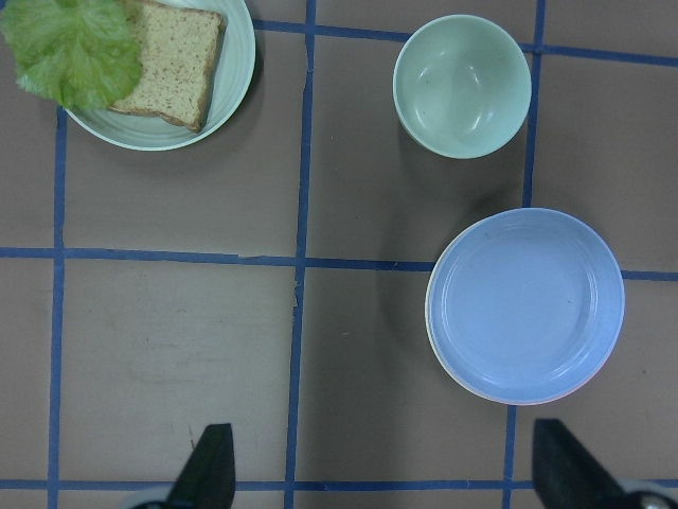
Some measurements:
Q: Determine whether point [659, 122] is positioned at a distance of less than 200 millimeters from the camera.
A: no
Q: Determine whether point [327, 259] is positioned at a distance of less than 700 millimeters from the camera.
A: yes
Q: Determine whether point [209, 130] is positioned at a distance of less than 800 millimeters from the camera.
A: yes
